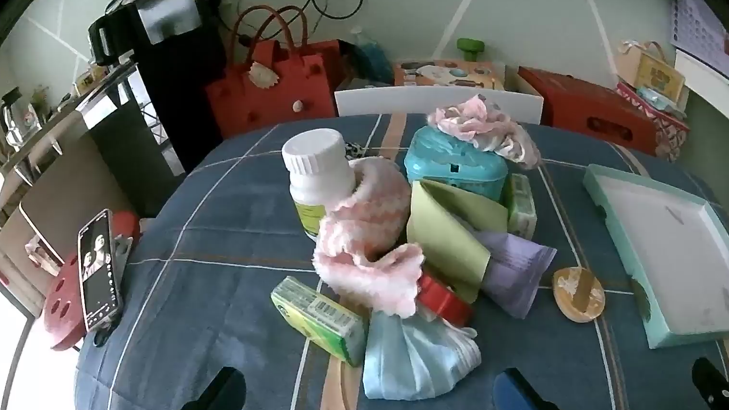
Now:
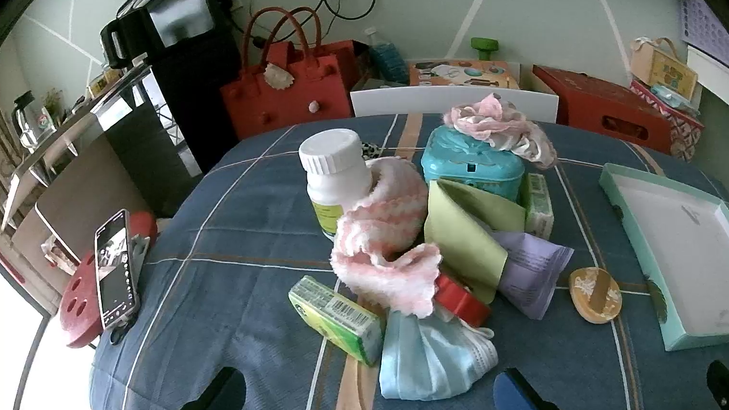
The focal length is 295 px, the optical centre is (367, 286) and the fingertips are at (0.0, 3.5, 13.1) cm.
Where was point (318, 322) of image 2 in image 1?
[301, 323]
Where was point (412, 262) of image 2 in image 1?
[395, 263]
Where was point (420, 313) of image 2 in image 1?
[403, 313]
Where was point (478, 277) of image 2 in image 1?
[460, 277]
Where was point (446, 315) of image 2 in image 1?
[429, 314]
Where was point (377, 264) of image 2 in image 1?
[360, 264]
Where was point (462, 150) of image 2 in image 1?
[446, 151]
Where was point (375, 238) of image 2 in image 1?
[358, 238]
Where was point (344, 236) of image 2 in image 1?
[326, 237]
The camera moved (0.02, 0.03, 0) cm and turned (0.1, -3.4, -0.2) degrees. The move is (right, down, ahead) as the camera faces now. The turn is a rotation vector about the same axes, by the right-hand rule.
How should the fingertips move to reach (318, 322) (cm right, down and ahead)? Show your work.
Match in image 1: (301, 323)
Lens distortion: small
Corrected for the turn = (301, 323) rotated by (-0.1, 3.4, 0.2) degrees = (319, 323)
Disparity in x = 319 - 318 = 1 px, too small to triangulate
Estimated depth ~ 19.7 cm
Right of the camera = (x - centre x) * depth / focal length = (318 - 367) * 19.7 / 295 = -3.3 cm
Down from the camera = (y - centre y) * depth / focal length = (322 - 286) * 19.7 / 295 = 2.4 cm
Offset = (right, down, depth) - fingertips = (-3.3, 2.4, 19.7) - (0.0, 3.5, 13.1) = (-3.3, -1.1, 6.6) cm
Would the fingertips close on that exact spot? no
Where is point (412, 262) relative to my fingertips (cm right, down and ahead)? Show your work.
Match in image 1: (395, 263)
Lens distortion: small
Corrected for the turn = (395, 263) rotated by (-0.1, 3.4, 0.2) degrees = (413, 263)
Disparity in x = 413 - 412 = 1 px, too small to triangulate
Estimated depth ~ 18.8 cm
Right of the camera = (x - centre x) * depth / focal length = (412 - 367) * 18.8 / 295 = 2.9 cm
Down from the camera = (y - centre y) * depth / focal length = (262 - 286) * 18.8 / 295 = -1.5 cm
Offset = (right, down, depth) - fingertips = (2.9, -1.5, 18.8) - (0.0, 3.5, 13.1) = (2.9, -5.0, 5.7) cm
Would the fingertips close on that exact spot? no
